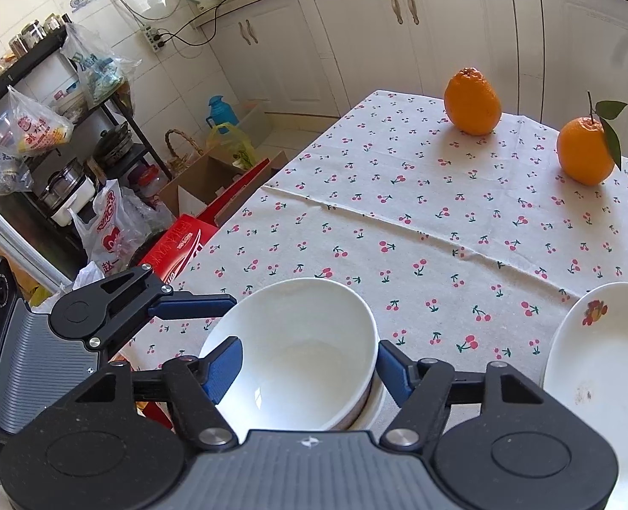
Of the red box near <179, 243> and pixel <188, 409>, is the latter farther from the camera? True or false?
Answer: false
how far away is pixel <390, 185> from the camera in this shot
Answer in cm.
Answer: 36 cm
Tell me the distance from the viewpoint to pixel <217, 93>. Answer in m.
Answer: 1.68 m
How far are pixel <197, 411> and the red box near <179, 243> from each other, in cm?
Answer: 66 cm
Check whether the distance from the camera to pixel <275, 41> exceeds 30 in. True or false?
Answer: true
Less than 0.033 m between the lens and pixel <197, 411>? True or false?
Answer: false
